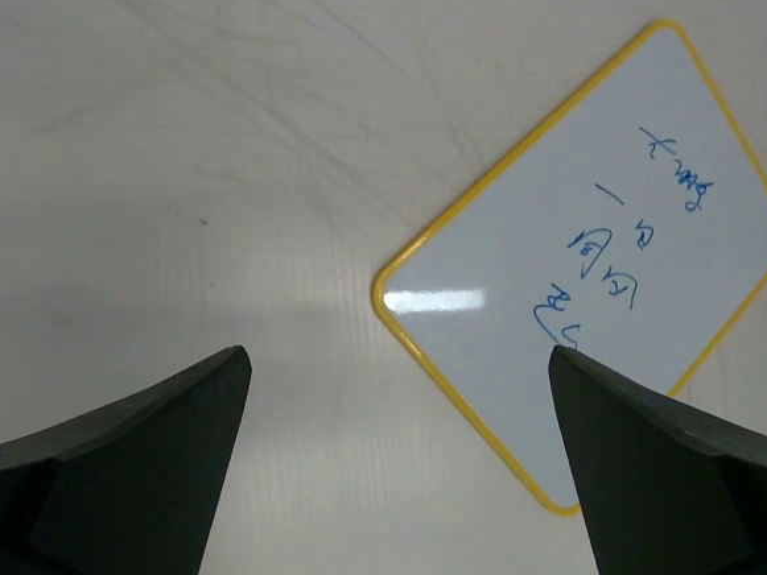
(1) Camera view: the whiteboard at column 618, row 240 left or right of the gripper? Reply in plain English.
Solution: For the whiteboard at column 618, row 240, it's right.
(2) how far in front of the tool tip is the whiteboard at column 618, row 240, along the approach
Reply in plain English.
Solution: Close to 16.8 cm.
